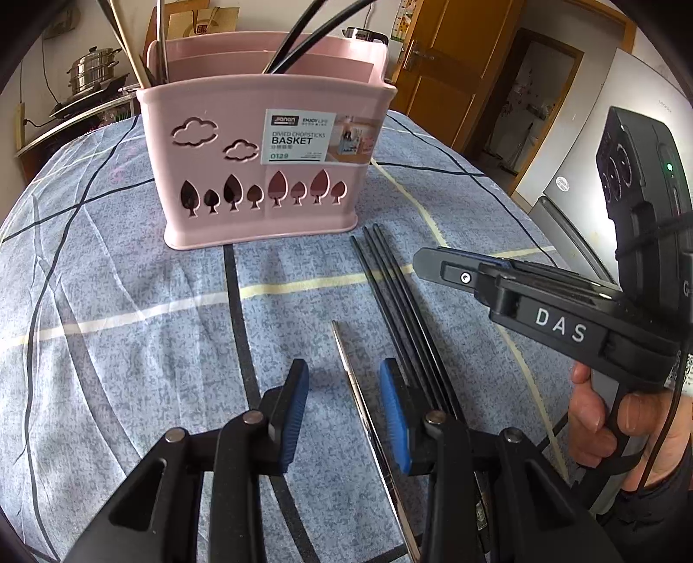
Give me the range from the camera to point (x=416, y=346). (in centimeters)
15.0 centimeters.
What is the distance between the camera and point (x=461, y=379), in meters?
0.143 meters.
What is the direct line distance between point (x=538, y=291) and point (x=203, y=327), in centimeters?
15.2 centimeters.
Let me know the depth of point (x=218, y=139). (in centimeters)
11.2 centimeters.
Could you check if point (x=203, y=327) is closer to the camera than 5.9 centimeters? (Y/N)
N.
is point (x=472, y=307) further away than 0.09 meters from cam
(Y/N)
Y.
